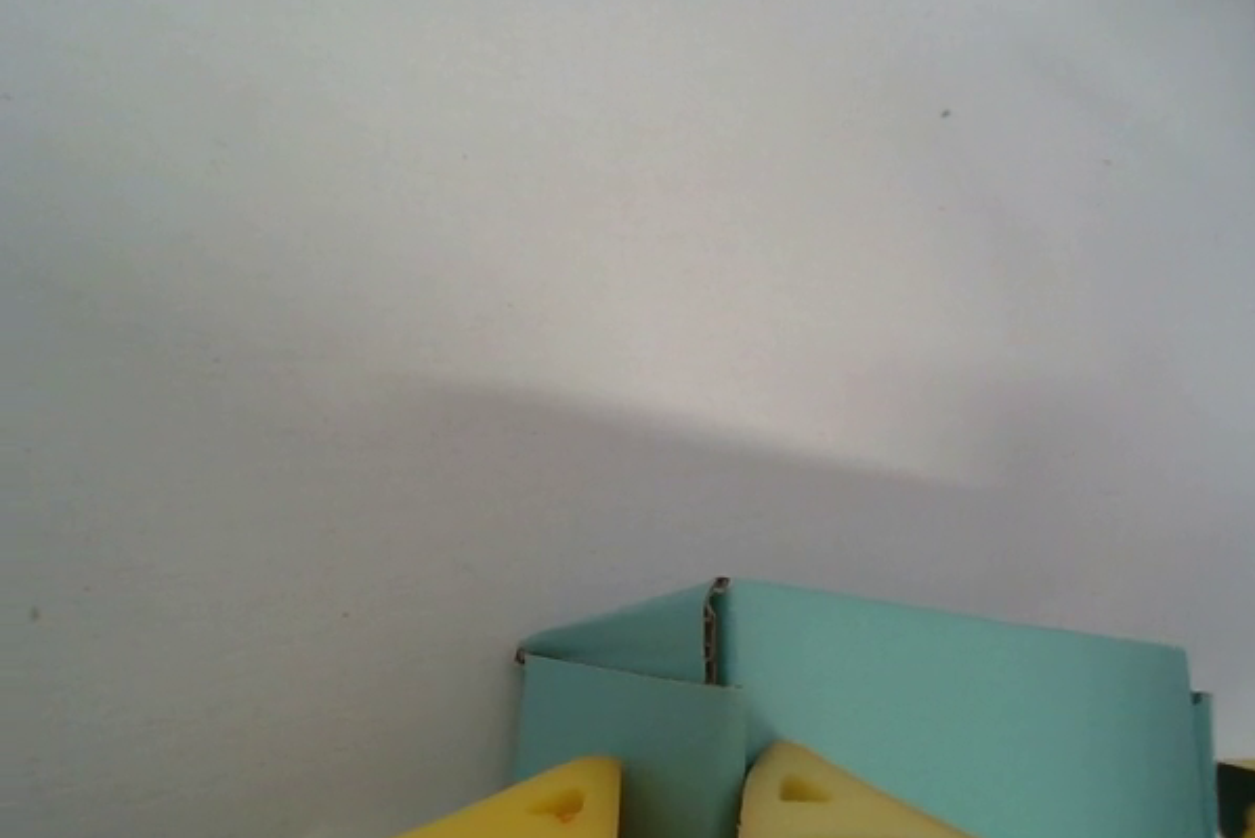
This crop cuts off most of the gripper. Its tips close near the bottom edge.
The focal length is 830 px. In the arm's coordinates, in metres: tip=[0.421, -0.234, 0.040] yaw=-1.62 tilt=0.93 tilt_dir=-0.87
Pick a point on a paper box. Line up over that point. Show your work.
Paper box: pixel (1060, 746)
Spot straight below the gripper: (520, 759)
Offset right in the picture ≈ 0.082 m
Offset up in the picture ≈ -0.003 m
Picture right, in the arm's axes = (cos(yaw), sin(yaw)) = (cos(-1.62), sin(-1.62)) = (-0.049, -0.999)
Picture up, in the arm's axes = (-sin(yaw), cos(yaw)) = (0.999, -0.049)
Move = offset right · picture right + offset up · picture up = 0.082 · (-0.049, -0.999) + (-0.003) · (0.999, -0.049) = (-0.007, -0.082) m
Target = tip + move = (0.421, -0.234) + (-0.007, -0.082) = (0.414, -0.316) m
Length of the move = √((-0.007)² + (-0.082)²) = 0.082 m
Lined up before moving (within 0.02 m)? 0.082 ≥ 0.02, so no
